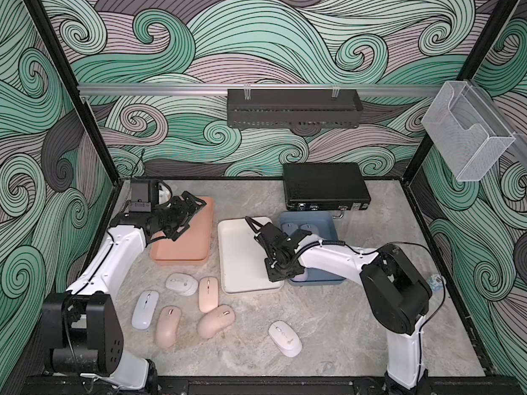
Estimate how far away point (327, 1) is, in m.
0.802
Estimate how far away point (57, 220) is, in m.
0.911
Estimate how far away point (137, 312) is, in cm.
87.8
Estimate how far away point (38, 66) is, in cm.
83.3
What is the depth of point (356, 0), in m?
0.801
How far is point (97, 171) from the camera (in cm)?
116.2
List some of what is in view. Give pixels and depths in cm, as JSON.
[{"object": "black ribbed briefcase", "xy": [305, 190], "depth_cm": 111.5}, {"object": "white mouse with logo", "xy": [289, 343], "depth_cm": 80.8}, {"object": "white mouse", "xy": [186, 284], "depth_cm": 91.5}, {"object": "pale blue white flat mouse", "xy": [143, 315], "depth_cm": 87.3}]
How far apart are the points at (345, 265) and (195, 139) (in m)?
0.787
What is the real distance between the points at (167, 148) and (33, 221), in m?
0.512
